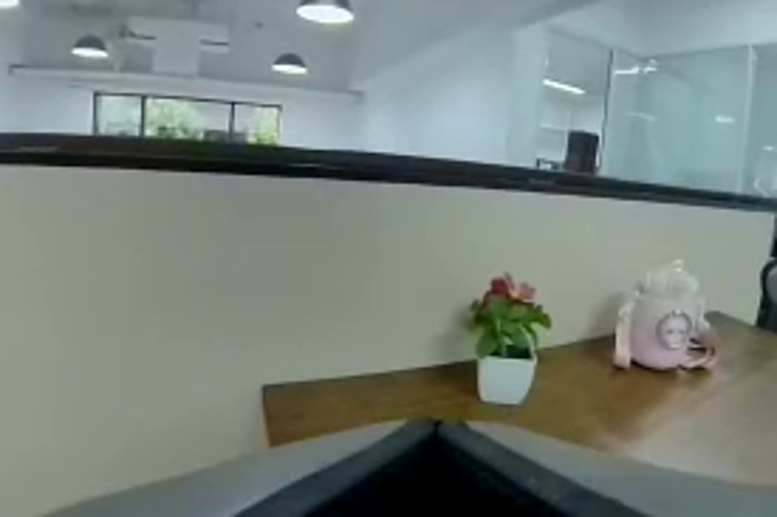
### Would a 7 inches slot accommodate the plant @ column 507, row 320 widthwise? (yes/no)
Yes.

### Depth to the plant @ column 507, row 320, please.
About 19.1 inches.

